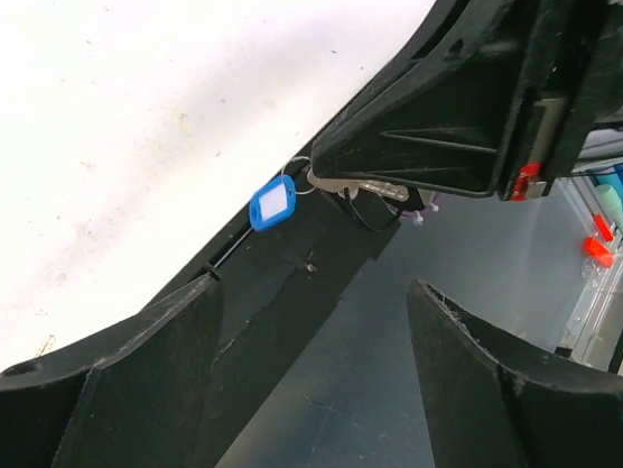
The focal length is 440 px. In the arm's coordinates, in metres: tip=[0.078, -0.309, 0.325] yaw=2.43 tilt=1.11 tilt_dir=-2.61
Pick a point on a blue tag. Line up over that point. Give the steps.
Blue tag: at (271, 207)
Going straight down, the gripper lands at: (149, 287)
Offset right in the picture ≈ 0.015 m
Offset up in the picture ≈ 0.039 m
Picture right, in the arm's axes = (cos(yaw), sin(yaw)) = (cos(2.43), sin(2.43)) = (-0.757, 0.653)
Picture up, in the arm's axes = (-sin(yaw), cos(yaw)) = (-0.653, -0.757)
Move = offset right × picture right + offset up × picture up = 0.015 × (-0.757, 0.653) + 0.039 × (-0.653, -0.757) = (-0.037, -0.020) m
Target = tip + move = (0.078, -0.309) + (-0.037, -0.020) = (0.041, -0.329) m
Length of the move = √((-0.037)² + (-0.020)²) = 0.042 m
Lined up before the move (within 0.02 m)? 0.042 ≥ 0.02, so no
